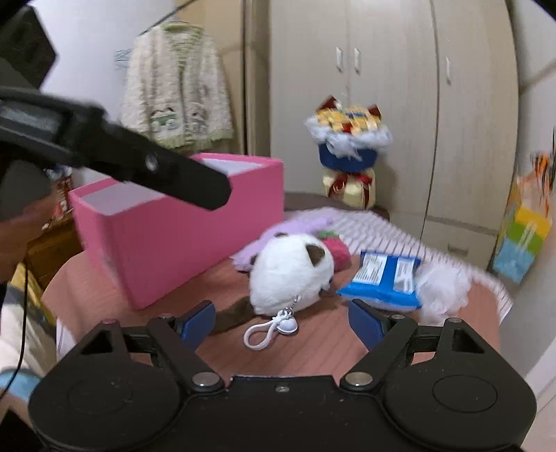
Which is further into the scene, the striped cloth seen at 360,229 or the pink box seen at 151,240? Format: JSON
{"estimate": "striped cloth"}
How broad is the white plush seen at 284,273 in millimetres? Format: JSON
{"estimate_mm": 79}
